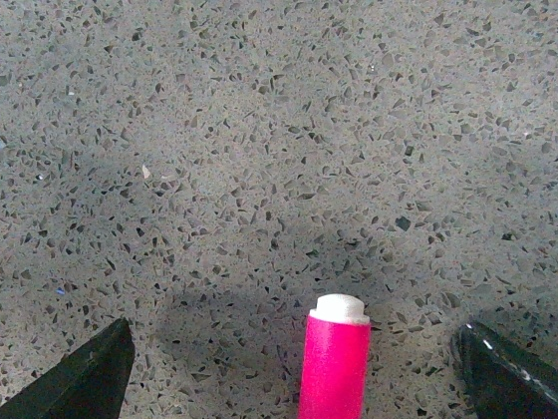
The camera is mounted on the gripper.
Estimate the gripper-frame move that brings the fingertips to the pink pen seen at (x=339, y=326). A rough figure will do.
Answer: 12 millimeters right, 6 millimeters up and 4 millimeters back
